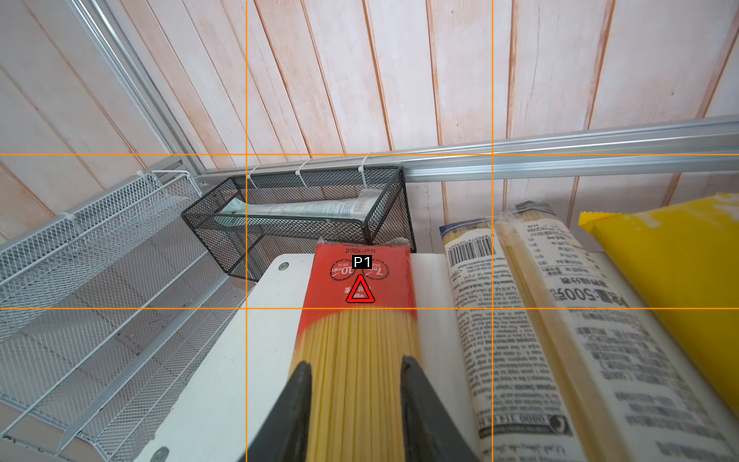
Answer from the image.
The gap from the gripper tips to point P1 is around 3.4 inches.
